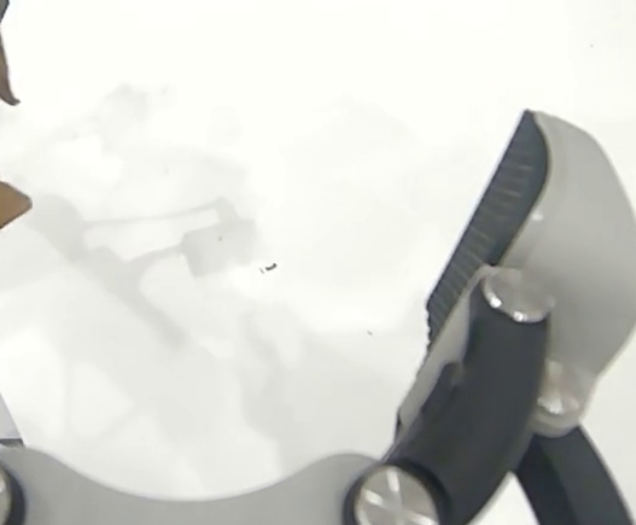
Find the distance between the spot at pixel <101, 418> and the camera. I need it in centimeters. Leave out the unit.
40.7
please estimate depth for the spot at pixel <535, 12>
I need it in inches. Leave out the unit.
18.4
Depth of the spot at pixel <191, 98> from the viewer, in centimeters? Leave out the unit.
47.0
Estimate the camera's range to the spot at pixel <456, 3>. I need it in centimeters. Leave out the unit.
47.7
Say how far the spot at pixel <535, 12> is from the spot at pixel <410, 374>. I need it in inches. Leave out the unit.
11.5
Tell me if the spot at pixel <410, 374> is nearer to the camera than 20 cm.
no
